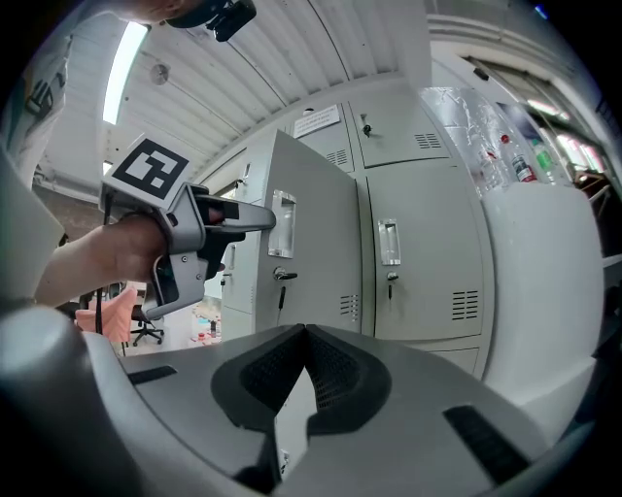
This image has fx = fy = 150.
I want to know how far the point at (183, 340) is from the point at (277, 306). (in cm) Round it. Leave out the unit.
251

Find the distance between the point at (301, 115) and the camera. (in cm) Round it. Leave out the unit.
57

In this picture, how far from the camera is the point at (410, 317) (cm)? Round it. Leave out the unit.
27

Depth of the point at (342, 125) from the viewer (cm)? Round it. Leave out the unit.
44

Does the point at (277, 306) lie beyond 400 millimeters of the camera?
No.

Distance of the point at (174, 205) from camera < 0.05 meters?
No.

